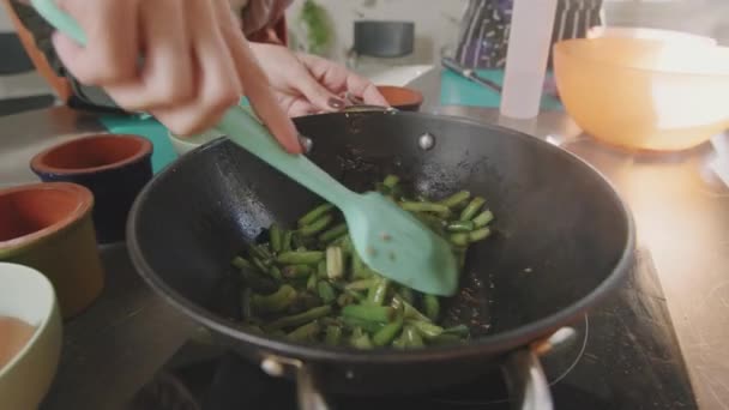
Prompt: How far is the small brown bowl seen at (101, 175) from where the picture was taken in millimeters?
Response: 449

